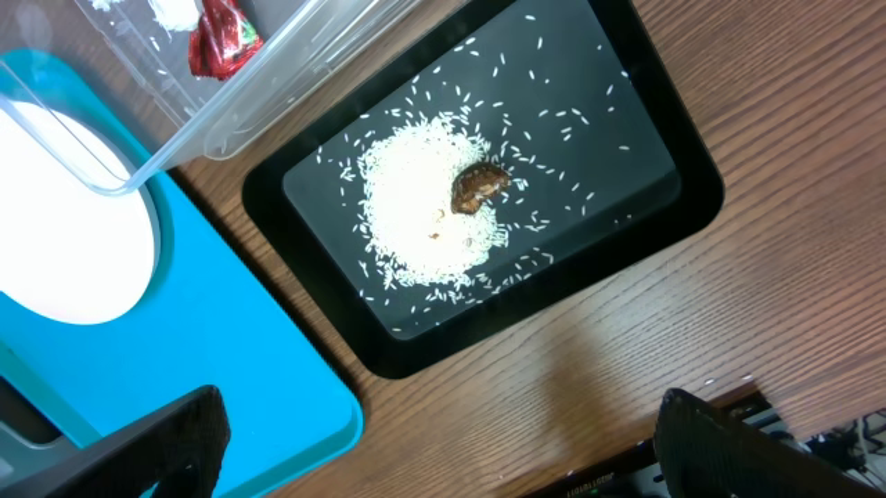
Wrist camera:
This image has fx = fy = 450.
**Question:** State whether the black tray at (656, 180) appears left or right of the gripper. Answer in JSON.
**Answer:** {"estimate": "right"}

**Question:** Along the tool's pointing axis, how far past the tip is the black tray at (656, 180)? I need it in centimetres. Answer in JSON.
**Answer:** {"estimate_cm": 22.2}

